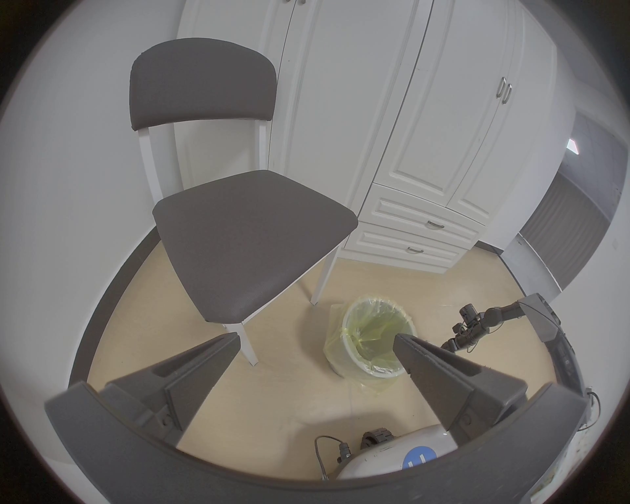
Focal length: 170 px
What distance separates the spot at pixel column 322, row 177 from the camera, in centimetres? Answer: 61.1
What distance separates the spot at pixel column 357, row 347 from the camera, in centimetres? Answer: 52.0
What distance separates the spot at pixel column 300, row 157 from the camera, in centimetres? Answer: 55.7
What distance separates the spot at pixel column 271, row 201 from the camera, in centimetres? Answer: 37.5
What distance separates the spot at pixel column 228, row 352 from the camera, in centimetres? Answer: 7.9
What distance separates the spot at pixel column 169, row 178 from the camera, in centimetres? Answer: 71.3
